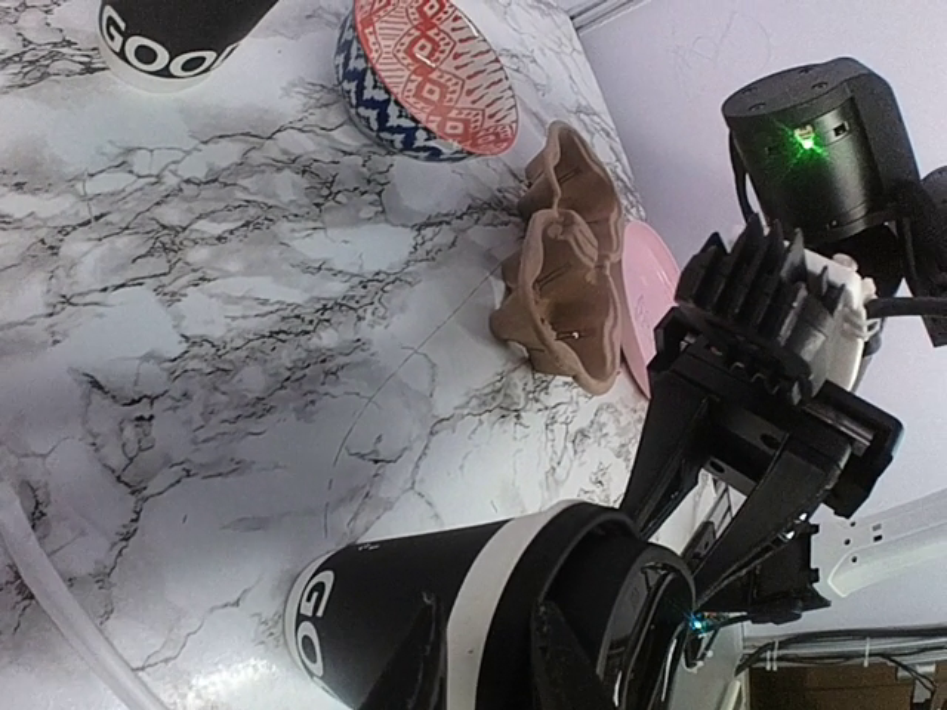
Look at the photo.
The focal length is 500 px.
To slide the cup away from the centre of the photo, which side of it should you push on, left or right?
right

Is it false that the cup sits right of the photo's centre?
yes

